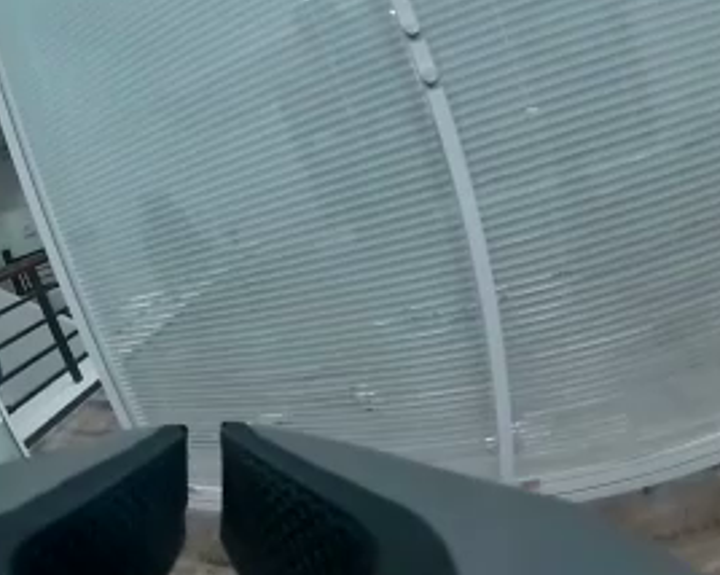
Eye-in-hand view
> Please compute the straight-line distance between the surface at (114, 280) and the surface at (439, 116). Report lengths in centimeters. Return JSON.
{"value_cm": 90.9}
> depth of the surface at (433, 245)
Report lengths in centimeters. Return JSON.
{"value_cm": 87.1}
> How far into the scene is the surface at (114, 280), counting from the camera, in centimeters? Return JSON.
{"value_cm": 97.7}
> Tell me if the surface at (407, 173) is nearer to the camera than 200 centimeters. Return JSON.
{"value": true}
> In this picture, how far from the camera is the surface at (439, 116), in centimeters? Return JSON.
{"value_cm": 76.1}
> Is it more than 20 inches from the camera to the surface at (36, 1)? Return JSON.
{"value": true}
